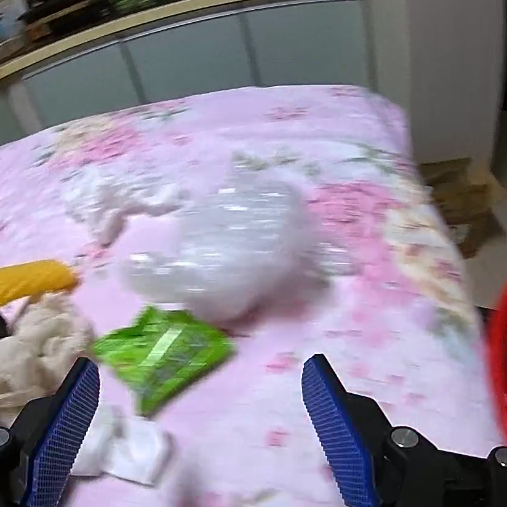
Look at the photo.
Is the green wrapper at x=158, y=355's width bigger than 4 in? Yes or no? No.
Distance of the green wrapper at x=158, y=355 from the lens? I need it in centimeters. 18.6 cm.
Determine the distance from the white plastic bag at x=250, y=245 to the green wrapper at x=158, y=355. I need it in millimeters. 71 mm.
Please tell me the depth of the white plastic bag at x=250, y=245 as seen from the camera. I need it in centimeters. 17.4 cm.
